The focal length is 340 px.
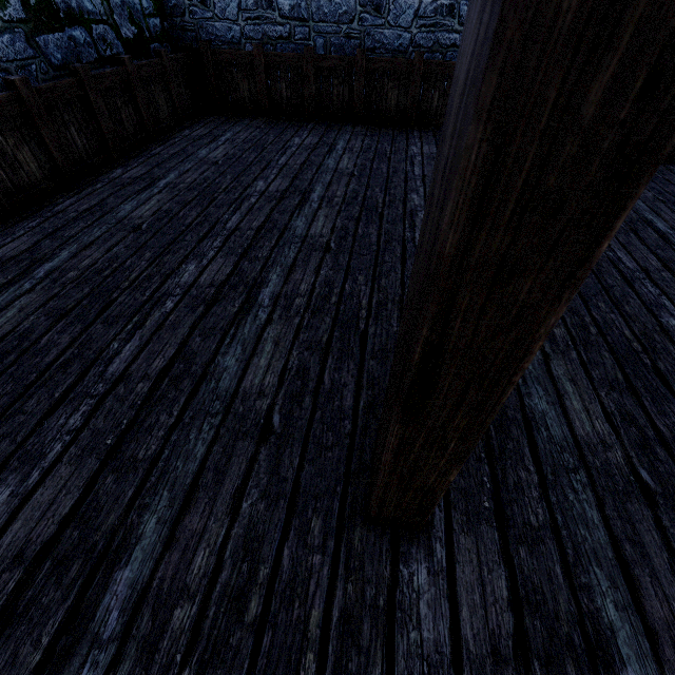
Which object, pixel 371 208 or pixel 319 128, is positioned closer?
pixel 371 208

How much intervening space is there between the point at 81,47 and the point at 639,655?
7557 mm

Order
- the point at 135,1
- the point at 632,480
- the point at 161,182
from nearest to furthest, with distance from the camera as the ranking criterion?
the point at 632,480, the point at 161,182, the point at 135,1

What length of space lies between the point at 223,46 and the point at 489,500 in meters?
8.15

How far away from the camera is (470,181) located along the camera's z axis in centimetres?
48

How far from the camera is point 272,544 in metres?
1.51

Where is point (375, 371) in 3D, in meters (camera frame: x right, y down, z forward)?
(0.25, 0.23, 2.23)

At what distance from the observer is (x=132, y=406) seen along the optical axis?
2.00m

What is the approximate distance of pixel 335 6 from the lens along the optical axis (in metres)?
5.60

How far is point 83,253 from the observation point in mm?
3143

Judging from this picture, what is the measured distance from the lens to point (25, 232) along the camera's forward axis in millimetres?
3389

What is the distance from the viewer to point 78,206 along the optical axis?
12.6 ft

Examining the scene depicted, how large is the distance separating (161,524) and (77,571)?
0.34 metres

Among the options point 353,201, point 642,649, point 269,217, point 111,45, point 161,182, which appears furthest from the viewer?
point 111,45

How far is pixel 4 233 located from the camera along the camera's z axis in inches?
132

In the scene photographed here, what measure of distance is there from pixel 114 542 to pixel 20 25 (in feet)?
18.2

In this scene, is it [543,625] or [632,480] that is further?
[632,480]

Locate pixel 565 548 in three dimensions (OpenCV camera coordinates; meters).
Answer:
(1.04, 0.96, 1.54)

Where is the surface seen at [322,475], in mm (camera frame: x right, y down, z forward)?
(-79, 710, 1740)

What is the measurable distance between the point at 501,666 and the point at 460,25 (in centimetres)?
777

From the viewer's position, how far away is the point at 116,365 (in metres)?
2.21

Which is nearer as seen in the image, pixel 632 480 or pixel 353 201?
pixel 632 480

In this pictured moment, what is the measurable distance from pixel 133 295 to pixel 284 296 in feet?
3.98
